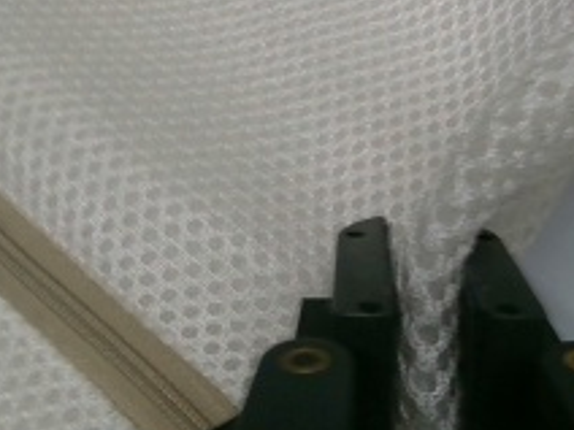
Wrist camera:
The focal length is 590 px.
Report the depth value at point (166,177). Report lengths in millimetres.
It's about 147 mm away.
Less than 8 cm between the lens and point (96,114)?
nope
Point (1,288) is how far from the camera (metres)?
Around 0.146 m.
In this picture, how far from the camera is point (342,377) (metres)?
It's about 0.065 m away.
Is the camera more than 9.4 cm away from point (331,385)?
nope
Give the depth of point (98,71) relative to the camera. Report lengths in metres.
I'd say 0.165 m.
